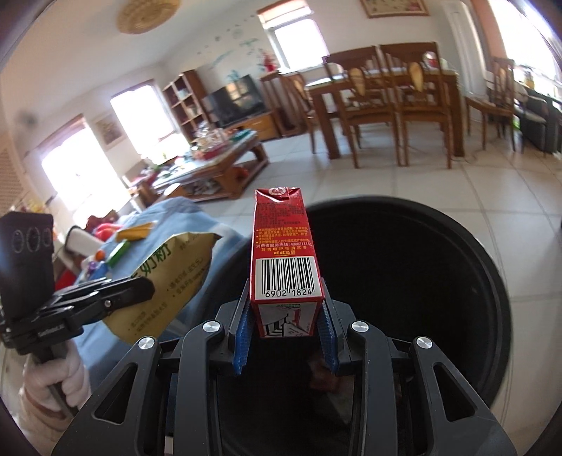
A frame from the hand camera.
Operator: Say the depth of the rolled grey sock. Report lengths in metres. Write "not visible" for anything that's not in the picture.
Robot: not visible
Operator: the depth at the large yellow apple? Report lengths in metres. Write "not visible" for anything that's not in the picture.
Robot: not visible
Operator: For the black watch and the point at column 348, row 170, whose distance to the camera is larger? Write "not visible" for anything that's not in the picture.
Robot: not visible
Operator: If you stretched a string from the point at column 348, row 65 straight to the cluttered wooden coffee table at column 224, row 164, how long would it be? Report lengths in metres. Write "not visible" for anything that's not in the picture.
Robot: 1.42
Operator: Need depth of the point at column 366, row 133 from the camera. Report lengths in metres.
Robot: 2.29
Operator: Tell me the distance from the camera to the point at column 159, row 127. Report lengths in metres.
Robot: 3.62
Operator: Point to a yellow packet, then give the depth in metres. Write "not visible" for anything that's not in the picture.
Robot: column 135, row 233, 0.45 metres
